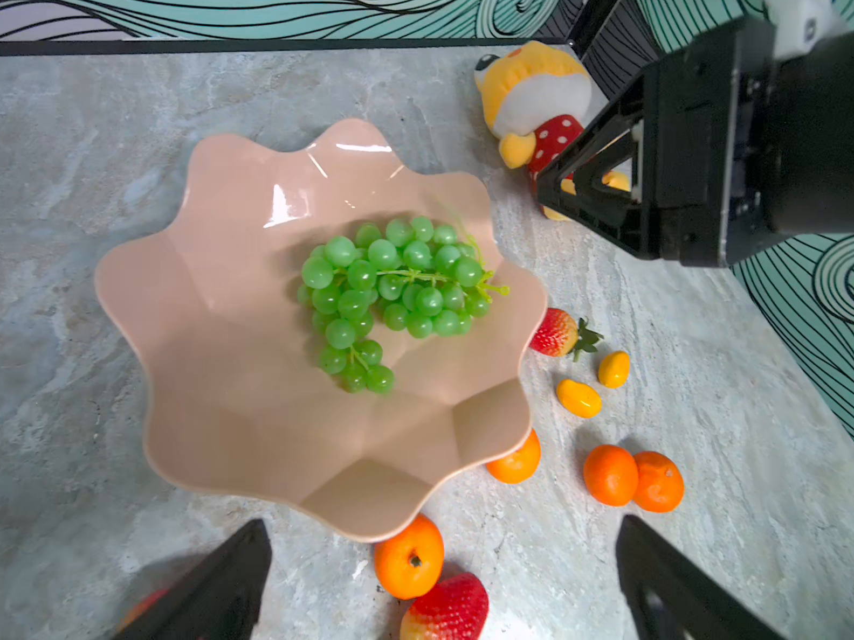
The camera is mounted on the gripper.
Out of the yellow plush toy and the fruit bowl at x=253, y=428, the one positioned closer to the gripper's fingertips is the fruit bowl.
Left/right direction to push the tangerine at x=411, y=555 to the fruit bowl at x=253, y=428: left.
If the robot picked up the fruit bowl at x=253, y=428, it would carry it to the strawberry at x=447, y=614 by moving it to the right in the frame.
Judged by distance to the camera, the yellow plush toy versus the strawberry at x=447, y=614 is farther.
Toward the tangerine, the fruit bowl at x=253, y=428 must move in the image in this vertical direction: down.
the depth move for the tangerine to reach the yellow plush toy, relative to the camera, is farther
